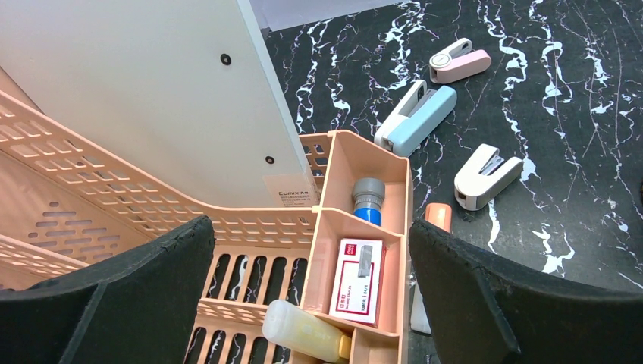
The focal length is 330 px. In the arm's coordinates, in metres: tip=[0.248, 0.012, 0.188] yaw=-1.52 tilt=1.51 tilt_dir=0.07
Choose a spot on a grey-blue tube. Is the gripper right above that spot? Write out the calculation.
Grey-blue tube: at (368, 199)
Where the gripper would land: (368, 305)
Gap right in the image: about 0.007 m
Gap up in the image: about 0.106 m
Image right, in the arm's axes = (cos(yaw), sin(yaw)) = (cos(-1.52), sin(-1.52)) = (0.051, -0.999)
Image up, in the arm's axes = (-sin(yaw), cos(yaw)) = (0.999, 0.051)
Move = gap right * image right + gap up * image up = 0.007 * (0.051, -0.999) + 0.106 * (0.999, 0.051) = (0.106, -0.002) m
Goal = tip + move = (0.248, 0.012) + (0.106, -0.002) = (0.354, 0.010) m
Distance to move = sqrt(0.106^2 + (-0.002)^2) = 0.106 m
Lined up (within 0.02 m)? 0.106 >= 0.02, so no
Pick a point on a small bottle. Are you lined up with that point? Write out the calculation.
Small bottle: at (303, 330)
Where the gripper would land: (368, 305)
Gap right in the image: about -0.028 m
Gap up in the image: about -0.029 m
Image right, in the arm's axes = (cos(yaw), sin(yaw)) = (cos(-1.52), sin(-1.52)) = (0.051, -0.999)
Image up, in the arm's axes = (-sin(yaw), cos(yaw)) = (0.999, 0.051)
Move = gap right * image right + gap up * image up = -0.028 * (0.051, -0.999) + (-0.029) * (0.999, 0.051) = (-0.030, 0.026) m
Goal = tip + move = (0.248, 0.012) + (-0.030, 0.026) = (0.218, 0.038) m
Distance to move = sqrt((-0.030)^2 + 0.026^2) = 0.040 m
Lined up (within 0.02 m)? 0.040 >= 0.02, so no
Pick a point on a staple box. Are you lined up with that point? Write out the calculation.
Staple box: at (359, 277)
Where the gripper would land: (368, 305)
Gap right in the image: about -0.005 m
Gap up in the image: about 0.023 m
Image right, in the arm's axes = (cos(yaw), sin(yaw)) = (cos(-1.52), sin(-1.52)) = (0.051, -0.999)
Image up, in the arm's axes = (-sin(yaw), cos(yaw)) = (0.999, 0.051)
Move = gap right * image right + gap up * image up = -0.005 * (0.051, -0.999) + 0.023 * (0.999, 0.051) = (0.023, 0.006) m
Goal = tip + move = (0.248, 0.012) + (0.023, 0.006) = (0.271, 0.018) m
Distance to move = sqrt(0.023^2 + 0.006^2) = 0.024 m
Lined up (within 0.02 m)? 0.024 >= 0.02, so no
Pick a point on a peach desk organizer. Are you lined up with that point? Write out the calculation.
Peach desk organizer: at (334, 228)
Where the gripper would land: (368, 305)
Gap right in the image: about -0.020 m
Gap up in the image: about 0.062 m
Image right, in the arm's axes = (cos(yaw), sin(yaw)) = (cos(-1.52), sin(-1.52)) = (0.051, -0.999)
Image up, in the arm's axes = (-sin(yaw), cos(yaw)) = (0.999, 0.051)
Move = gap right * image right + gap up * image up = -0.020 * (0.051, -0.999) + 0.062 * (0.999, 0.051) = (0.061, 0.023) m
Goal = tip + move = (0.248, 0.012) + (0.061, 0.023) = (0.309, 0.035) m
Distance to move = sqrt(0.061^2 + 0.023^2) = 0.065 m
Lined up (within 0.02 m)? 0.065 >= 0.02, so no
